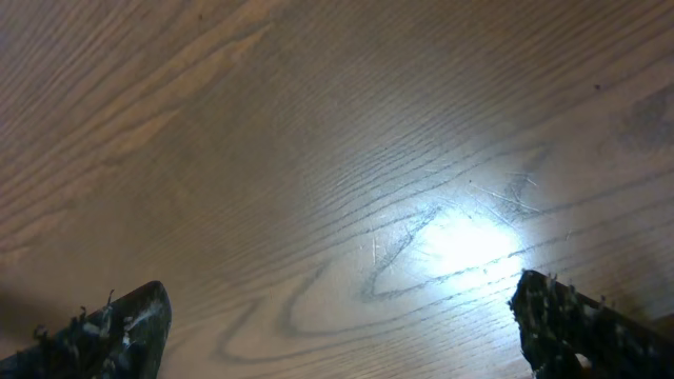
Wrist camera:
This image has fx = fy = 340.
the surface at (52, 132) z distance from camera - 31.8 cm
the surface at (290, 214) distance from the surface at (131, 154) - 15.6 cm
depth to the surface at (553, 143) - 23.4 cm
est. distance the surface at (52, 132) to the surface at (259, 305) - 25.7 cm
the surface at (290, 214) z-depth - 29.6 cm
